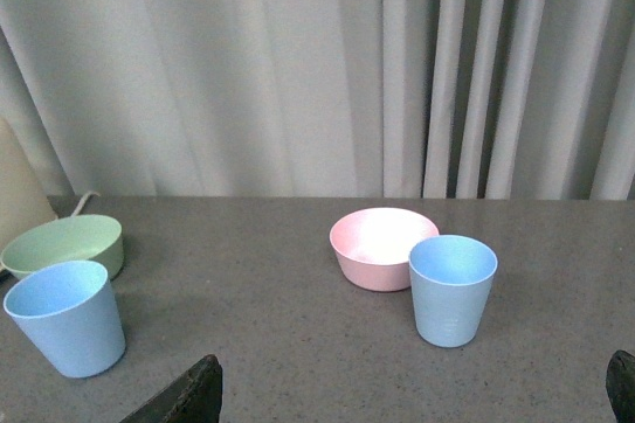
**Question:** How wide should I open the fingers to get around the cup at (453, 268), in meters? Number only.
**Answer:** 0.066

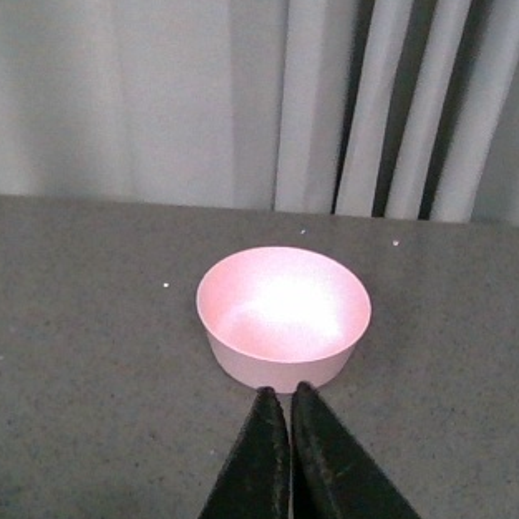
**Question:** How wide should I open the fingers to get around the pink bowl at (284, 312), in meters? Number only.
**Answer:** 0.114

